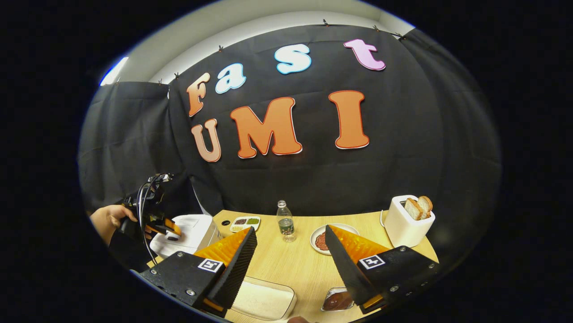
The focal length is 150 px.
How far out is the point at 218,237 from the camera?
46.8cm

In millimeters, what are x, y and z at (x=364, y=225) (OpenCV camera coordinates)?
(341, 306, 514)

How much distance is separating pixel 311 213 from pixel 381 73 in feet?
2.974

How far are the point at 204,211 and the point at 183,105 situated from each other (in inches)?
38.51

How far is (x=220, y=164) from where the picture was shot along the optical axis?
82.6cm

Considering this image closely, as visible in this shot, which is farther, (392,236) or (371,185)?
(371,185)

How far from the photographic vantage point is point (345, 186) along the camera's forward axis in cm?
63.3

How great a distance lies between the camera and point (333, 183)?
64.9 centimetres

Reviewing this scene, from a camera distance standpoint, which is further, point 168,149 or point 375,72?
point 168,149

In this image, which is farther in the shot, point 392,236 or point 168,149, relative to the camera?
point 168,149

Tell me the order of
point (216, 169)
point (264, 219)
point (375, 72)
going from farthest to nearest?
point (216, 169) → point (264, 219) → point (375, 72)

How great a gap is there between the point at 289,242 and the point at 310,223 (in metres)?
0.162

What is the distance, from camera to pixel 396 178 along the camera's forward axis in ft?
1.772

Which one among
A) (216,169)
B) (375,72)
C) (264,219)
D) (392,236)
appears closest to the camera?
(392,236)

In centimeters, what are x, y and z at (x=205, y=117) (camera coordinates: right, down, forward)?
(-51.9, -33.6, 76.6)

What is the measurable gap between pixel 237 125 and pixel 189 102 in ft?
1.652

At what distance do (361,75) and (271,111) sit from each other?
1.602ft

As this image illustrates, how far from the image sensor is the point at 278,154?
0.694 m

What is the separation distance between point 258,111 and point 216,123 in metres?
0.287

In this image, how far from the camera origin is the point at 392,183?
552mm

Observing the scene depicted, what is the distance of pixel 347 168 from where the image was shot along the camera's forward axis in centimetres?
61.1

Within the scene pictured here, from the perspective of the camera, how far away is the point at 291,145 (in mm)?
663

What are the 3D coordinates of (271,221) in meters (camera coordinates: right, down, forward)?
(-0.080, 0.343, 0.709)
